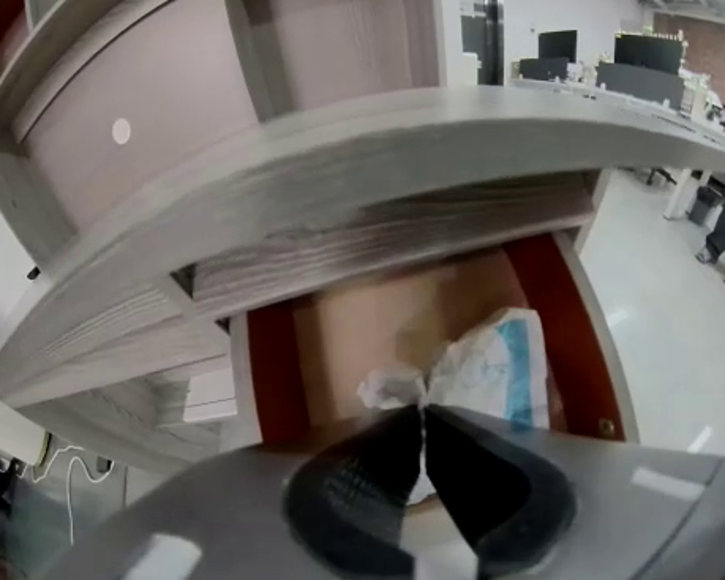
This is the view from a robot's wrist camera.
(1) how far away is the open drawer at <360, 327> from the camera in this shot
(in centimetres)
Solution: Depth: 16.3 centimetres.
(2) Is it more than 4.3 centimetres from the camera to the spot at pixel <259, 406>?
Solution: yep
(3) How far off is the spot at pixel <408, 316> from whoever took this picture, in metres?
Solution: It's about 0.159 metres away.
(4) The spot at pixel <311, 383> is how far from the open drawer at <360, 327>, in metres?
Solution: Somewhere around 0.051 metres.
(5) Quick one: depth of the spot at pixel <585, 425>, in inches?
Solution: Its depth is about 3.8 inches.
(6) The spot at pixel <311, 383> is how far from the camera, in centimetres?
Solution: About 15.8 centimetres from the camera.
